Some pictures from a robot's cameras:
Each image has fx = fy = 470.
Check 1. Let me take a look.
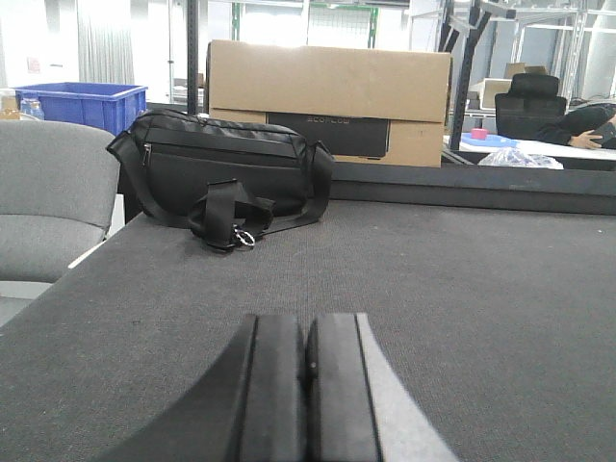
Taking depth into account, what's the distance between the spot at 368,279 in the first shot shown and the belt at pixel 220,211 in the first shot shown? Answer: approx 21.1 cm
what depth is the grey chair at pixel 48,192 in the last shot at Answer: I'd estimate 112.8 cm.
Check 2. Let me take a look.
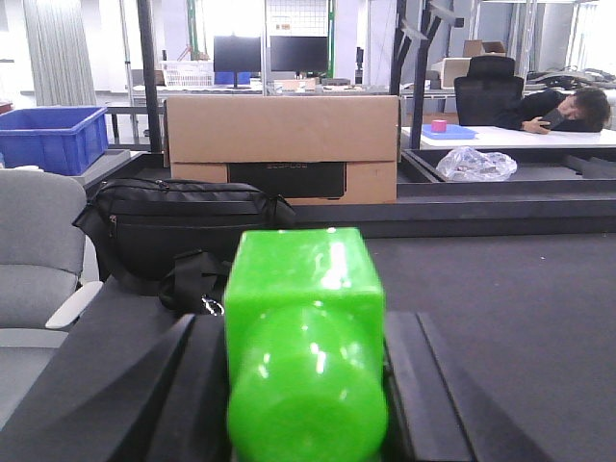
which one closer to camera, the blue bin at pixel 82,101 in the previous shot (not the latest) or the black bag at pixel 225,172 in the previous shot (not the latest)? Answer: Looks like the black bag.
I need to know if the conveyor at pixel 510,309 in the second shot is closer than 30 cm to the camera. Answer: No
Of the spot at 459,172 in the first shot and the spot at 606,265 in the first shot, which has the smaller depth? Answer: Closer: the spot at 606,265 in the first shot
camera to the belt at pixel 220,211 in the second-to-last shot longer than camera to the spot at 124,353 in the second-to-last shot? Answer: Yes
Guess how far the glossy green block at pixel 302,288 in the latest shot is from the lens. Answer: 8.8 cm, roughly.
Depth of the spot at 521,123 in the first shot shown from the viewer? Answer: Roughly 279.4 cm.
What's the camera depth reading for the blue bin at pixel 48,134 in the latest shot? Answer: Depth: 136.7 cm.
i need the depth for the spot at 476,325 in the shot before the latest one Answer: Roughly 46.8 cm.
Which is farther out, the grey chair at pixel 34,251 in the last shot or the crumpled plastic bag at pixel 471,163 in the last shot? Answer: My answer is the crumpled plastic bag.
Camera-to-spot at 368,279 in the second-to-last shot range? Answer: Around 56.1 cm.
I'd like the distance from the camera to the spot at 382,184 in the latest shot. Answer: Around 95.5 cm.
